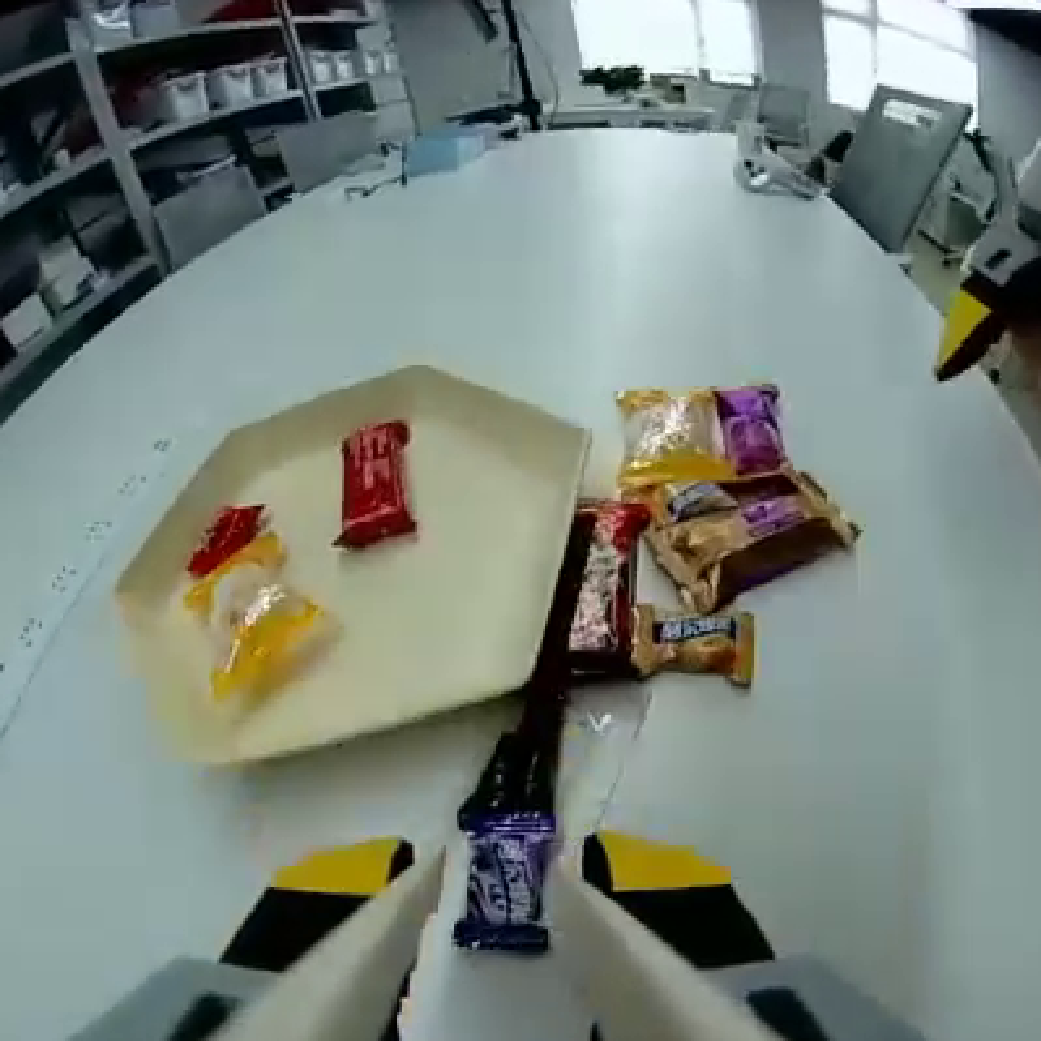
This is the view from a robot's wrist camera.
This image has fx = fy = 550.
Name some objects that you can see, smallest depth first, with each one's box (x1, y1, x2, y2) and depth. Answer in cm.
- brown snack packet: [631, 603, 757, 686]; 17.2 cm
- brown snack packet: [644, 470, 858, 613]; 18.7 cm
- yellow candy packet: [183, 532, 329, 704]; 19.1 cm
- beige hexagonal tray: [115, 365, 590, 764]; 20.1 cm
- yellow candy packet: [616, 391, 733, 490]; 22.5 cm
- red candy packet: [334, 420, 417, 551]; 22.5 cm
- gray chair: [154, 164, 266, 269]; 163.9 cm
- gray chair: [277, 112, 378, 193]; 174.9 cm

